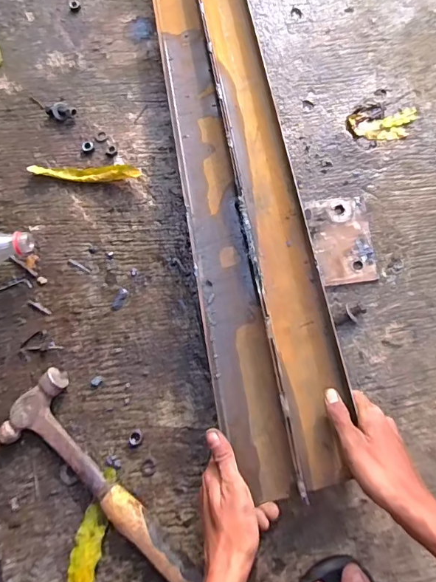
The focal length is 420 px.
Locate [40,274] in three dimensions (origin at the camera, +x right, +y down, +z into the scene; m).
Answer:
(-0.249, -0.033, 0.625)

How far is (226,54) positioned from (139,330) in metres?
0.434

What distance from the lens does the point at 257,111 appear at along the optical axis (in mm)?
590

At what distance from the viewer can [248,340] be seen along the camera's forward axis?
21.68 inches

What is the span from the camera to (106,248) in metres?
0.623

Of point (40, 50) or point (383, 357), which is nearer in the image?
point (383, 357)

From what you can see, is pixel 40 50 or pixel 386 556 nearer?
pixel 386 556

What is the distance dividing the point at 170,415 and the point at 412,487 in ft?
0.949

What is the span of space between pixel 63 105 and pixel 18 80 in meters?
0.106

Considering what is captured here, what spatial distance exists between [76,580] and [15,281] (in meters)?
0.355

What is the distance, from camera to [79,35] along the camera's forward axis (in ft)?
2.175

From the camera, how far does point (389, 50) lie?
64.4 cm

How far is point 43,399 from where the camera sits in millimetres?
586

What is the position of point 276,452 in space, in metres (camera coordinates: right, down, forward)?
(0.068, 0.169, 0.527)

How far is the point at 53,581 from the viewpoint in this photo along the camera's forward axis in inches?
23.02

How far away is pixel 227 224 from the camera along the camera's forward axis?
56.9 centimetres

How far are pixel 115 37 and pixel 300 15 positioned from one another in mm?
328

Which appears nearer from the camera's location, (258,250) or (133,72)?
(258,250)

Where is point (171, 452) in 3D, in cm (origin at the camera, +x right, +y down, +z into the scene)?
(-5.5, 18.6, 59.3)

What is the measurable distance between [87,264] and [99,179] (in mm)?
125

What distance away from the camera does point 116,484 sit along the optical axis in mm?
581
